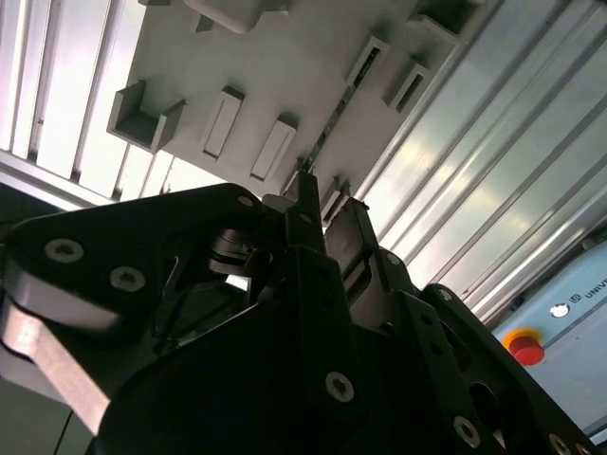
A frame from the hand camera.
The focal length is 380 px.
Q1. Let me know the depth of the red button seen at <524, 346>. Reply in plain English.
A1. The camera is separated from the red button seen at <524, 346> by 14.1 in.

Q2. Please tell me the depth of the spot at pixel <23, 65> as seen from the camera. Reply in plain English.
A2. The photo places the spot at pixel <23, 65> at a depth of 11.7 in.

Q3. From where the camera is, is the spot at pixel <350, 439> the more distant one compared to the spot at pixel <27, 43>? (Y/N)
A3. N

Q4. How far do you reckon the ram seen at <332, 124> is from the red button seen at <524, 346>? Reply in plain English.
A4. The distance of the ram seen at <332, 124> from the red button seen at <524, 346> is about 11.1 in.

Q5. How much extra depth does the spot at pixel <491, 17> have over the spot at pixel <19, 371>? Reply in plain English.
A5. The depth gap between the spot at pixel <19, 371> and the farther spot at pixel <491, 17> is 7.3 in.

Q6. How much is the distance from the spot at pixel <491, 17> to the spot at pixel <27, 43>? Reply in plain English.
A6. The vector from the spot at pixel <491, 17> to the spot at pixel <27, 43> has a length of 13.7 in.

